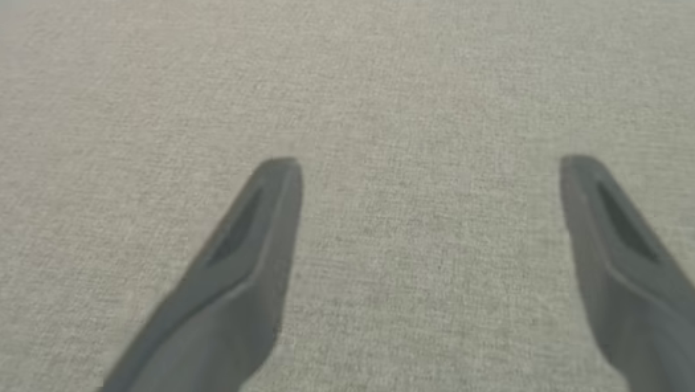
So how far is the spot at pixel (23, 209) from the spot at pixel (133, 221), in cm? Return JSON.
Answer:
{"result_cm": 4.2}
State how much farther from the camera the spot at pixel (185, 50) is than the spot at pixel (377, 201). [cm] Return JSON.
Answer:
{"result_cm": 8.5}
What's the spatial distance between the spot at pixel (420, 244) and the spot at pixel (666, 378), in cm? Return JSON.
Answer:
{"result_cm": 15.8}
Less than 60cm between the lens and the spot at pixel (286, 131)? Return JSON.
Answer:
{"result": true}
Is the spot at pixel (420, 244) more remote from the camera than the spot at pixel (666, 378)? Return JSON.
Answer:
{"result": true}
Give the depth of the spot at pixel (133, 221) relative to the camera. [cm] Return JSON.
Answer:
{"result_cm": 24.2}
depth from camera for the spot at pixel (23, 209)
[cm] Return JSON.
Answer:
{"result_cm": 25.1}
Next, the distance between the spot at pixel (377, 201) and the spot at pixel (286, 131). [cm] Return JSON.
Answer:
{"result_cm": 5.5}
